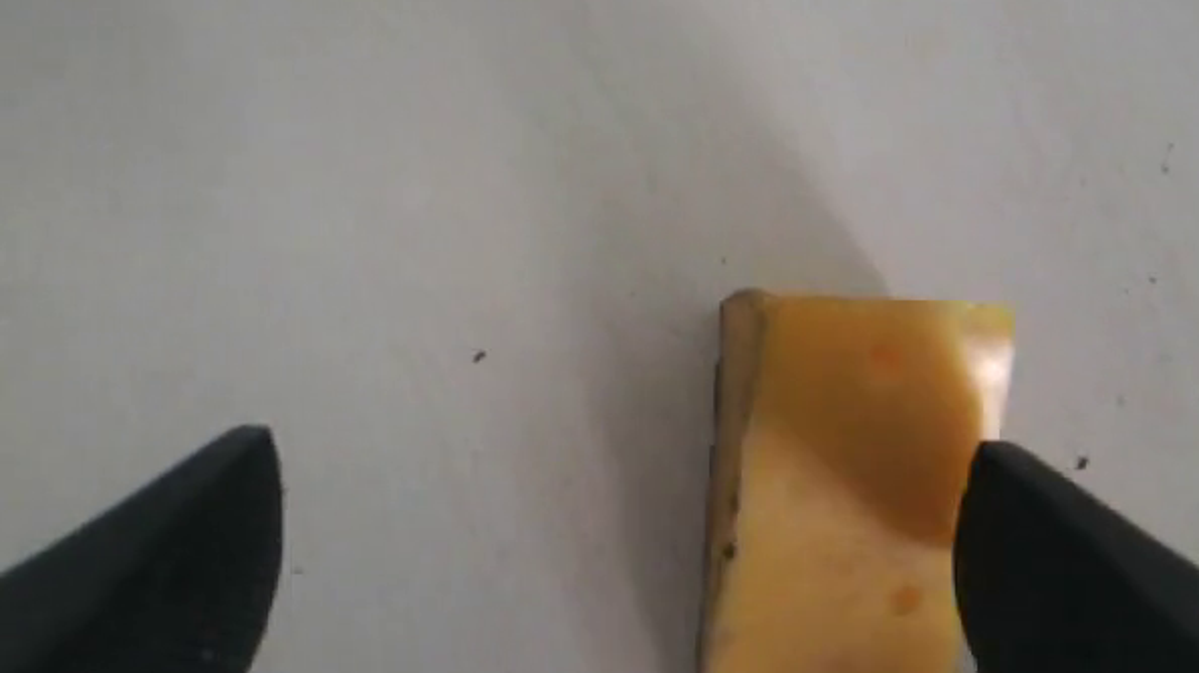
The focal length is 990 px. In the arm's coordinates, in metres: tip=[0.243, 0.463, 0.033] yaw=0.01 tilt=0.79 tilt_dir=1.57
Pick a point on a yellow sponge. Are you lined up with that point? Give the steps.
Yellow sponge: at (859, 526)
Going straight down, the gripper lands at: (630, 546)
Offset right in the picture ≈ 0.028 m
Offset up in the picture ≈ -0.001 m
Picture right, in the arm's axes = (cos(yaw), sin(yaw)) = (cos(0.01), sin(0.01)) = (1.000, 0.010)
Picture up, in the arm's axes = (-sin(yaw), cos(yaw)) = (-0.010, 1.000)
Move = offset right × picture right + offset up × picture up = 0.028 × (1.000, 0.010) + (-0.001) × (-0.010, 1.000) = (0.028, -0.001) m
Goal = tip + move = (0.243, 0.463) + (0.028, -0.001) = (0.271, 0.462) m
Distance to move = √(0.028² + (-0.001)²) = 0.028 m
Lined up (within 0.02 m)? 0.028 ≥ 0.02, so no
